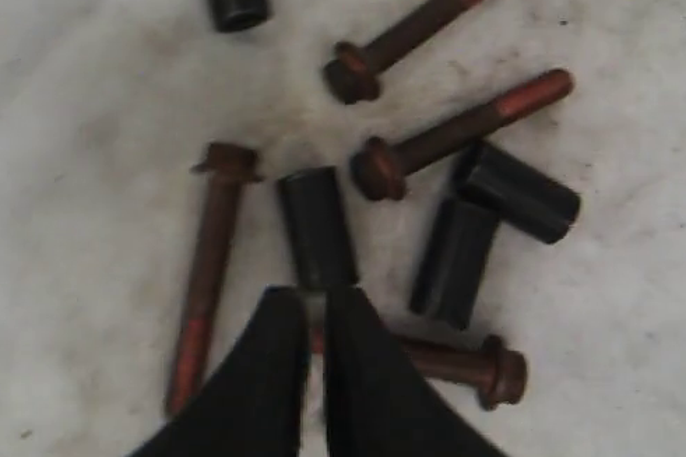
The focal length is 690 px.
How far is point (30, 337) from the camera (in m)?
0.187
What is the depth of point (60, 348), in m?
0.188
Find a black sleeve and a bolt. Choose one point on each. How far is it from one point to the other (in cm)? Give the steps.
Black sleeve: at (317, 229), depth ≈ 18.7 cm
Bolt: at (211, 270), depth ≈ 18.6 cm
Difference across the image ≈ 3.1 cm
Depth difference = 18.7 − 18.6 = 0.1 cm
Straight-line distance = √(difference across the image² + depth difference²) = √(3.1² + 0.1²) = 3.1 cm
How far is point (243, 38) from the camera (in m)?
0.206
